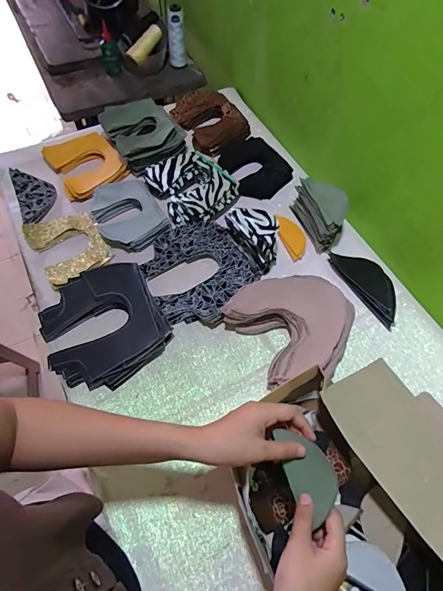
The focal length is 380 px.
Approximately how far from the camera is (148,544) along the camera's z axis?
1.601 ft

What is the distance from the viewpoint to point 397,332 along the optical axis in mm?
641

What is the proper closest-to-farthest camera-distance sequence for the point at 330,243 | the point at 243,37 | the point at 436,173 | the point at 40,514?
the point at 40,514
the point at 436,173
the point at 330,243
the point at 243,37

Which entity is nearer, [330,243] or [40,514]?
[40,514]

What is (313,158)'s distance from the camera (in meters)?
0.800

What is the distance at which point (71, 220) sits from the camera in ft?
2.419

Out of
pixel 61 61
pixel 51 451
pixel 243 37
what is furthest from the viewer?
pixel 61 61

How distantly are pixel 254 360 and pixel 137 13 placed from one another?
3.235ft

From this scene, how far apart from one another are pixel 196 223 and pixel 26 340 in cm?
96.9

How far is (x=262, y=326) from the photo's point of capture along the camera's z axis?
63.2 cm

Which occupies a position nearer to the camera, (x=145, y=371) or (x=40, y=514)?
(x=40, y=514)

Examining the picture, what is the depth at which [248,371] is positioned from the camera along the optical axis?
2.003 ft

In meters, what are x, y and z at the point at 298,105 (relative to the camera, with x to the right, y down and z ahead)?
(0.156, -0.386, 0.770)

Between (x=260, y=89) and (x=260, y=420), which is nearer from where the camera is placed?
(x=260, y=420)

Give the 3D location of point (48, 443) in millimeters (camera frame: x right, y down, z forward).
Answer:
(-167, 143, 367)

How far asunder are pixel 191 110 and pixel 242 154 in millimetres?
172

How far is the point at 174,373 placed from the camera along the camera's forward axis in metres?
0.605

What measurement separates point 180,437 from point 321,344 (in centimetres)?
29.2

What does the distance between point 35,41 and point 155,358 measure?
1.020 metres

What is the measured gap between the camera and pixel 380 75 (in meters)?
0.566

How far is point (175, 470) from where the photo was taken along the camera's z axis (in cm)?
53.0

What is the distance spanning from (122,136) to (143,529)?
0.719 meters

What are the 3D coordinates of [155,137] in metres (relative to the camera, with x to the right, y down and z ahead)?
(-0.137, -0.331, 0.792)
